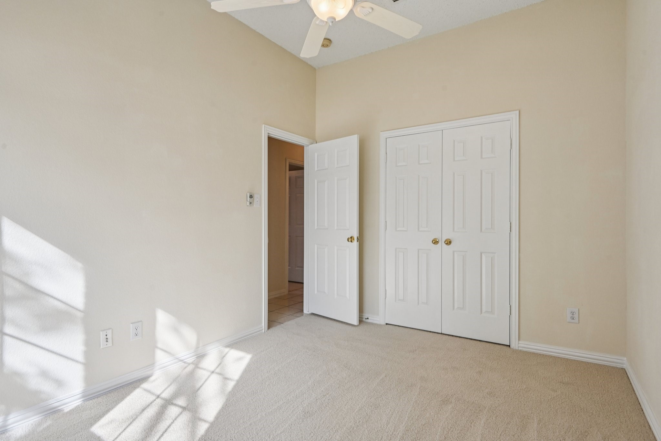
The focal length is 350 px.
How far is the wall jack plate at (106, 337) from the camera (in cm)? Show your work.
Edge pixels: (106, 329), (106, 347)
Actual size ≈ 12.0 cm
Size in pixels = 347 - 329 = 18 px
Depth = focal length · actual size / size in pixels = 350 · 12.0 / 18 = 233.3 cm
